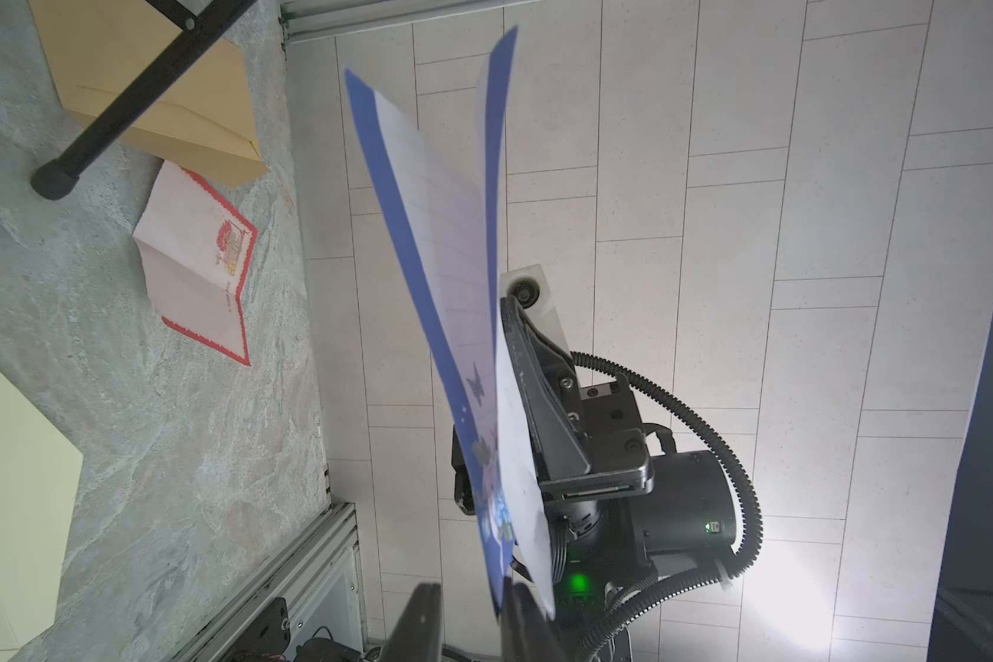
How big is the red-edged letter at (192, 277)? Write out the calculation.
Actual span ≈ 15.3 cm
Edges: (189, 336), (198, 175)
Apparent span = √((198 - 189)² + (336 - 175)²) = 161 px
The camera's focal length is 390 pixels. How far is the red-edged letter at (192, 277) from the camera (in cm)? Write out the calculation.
Depth = focal length · actual span / apparent span = 390 · 15.3 / 161 = 37.1 cm
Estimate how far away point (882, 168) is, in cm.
49.0
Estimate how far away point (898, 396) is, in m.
0.536
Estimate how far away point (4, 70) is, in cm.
25.9
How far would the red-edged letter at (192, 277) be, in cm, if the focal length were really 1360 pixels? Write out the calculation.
Depth = focal length · actual span / apparent span = 1360 · 15.3 / 161 = 129.2 cm
